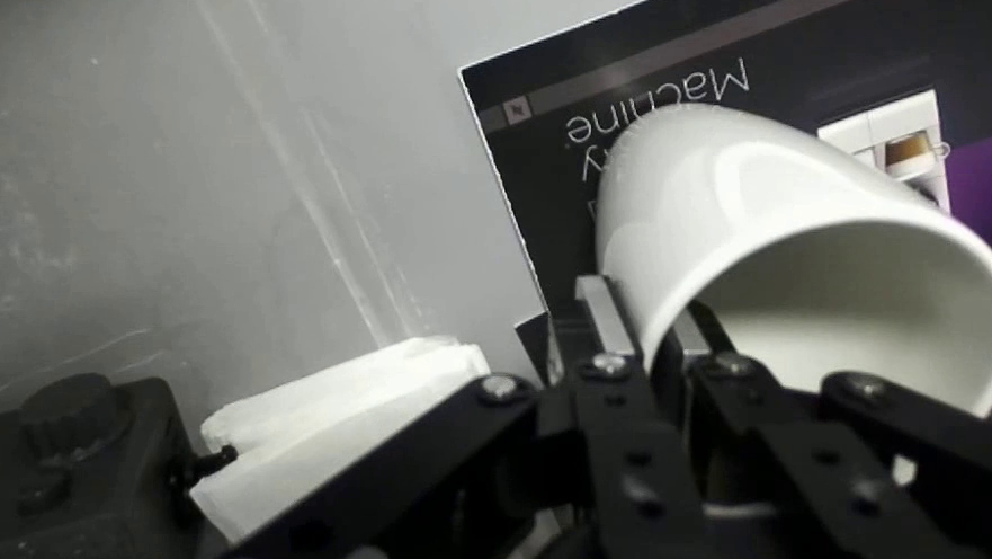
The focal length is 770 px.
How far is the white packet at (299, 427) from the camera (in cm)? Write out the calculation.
Actual span ≈ 8.7 cm
Endpoints: (193, 500), (431, 338)
Span in pixels = √((431 - 193)² + (500 - 338)²) = 288 px
Distance from the camera = focal length · actual span / span in pixels = 770 · 8.7 / 288 = 23.3 cm
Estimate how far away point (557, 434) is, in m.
0.12
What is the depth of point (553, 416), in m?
0.12
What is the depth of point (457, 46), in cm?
22.2
